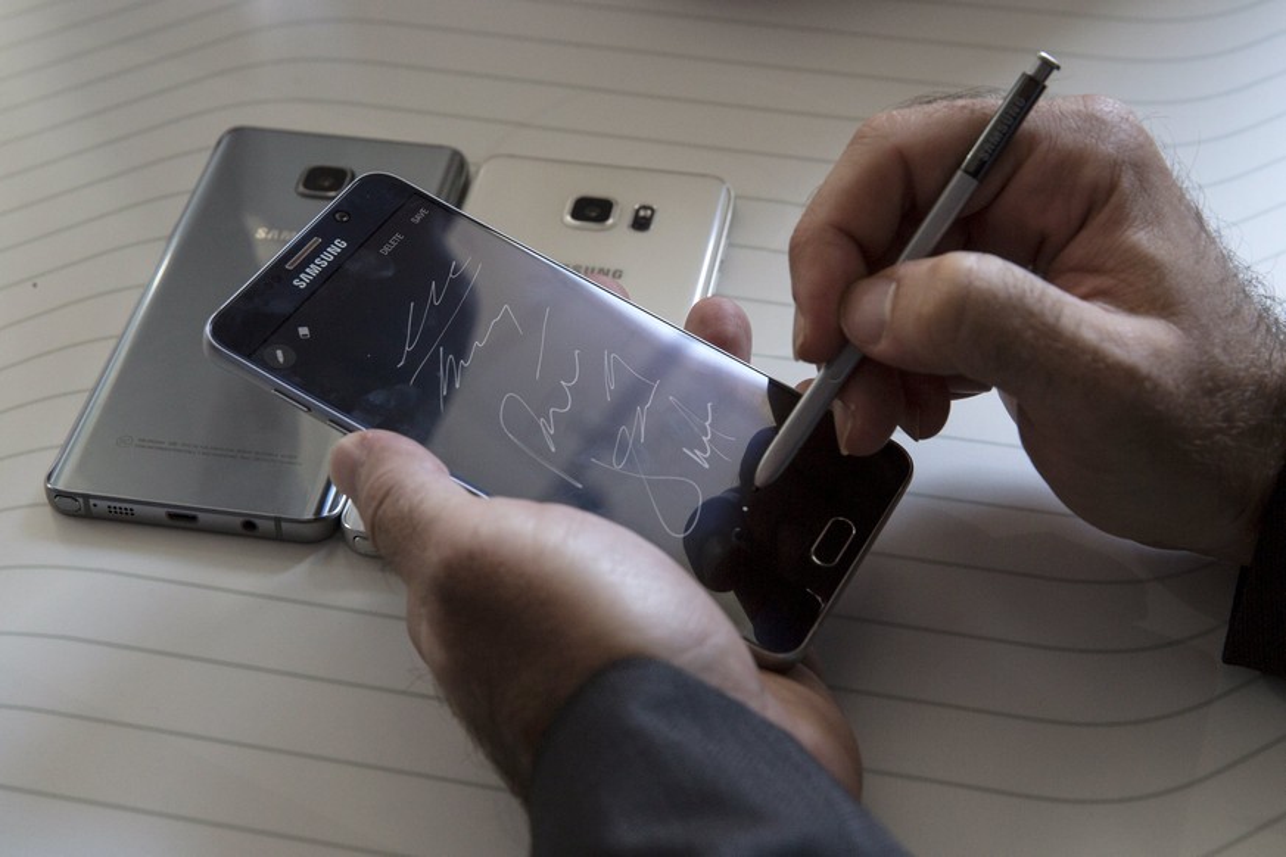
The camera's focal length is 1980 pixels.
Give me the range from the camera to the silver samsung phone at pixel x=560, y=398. ~44.8 cm
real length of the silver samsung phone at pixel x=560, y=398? ~14.8 cm
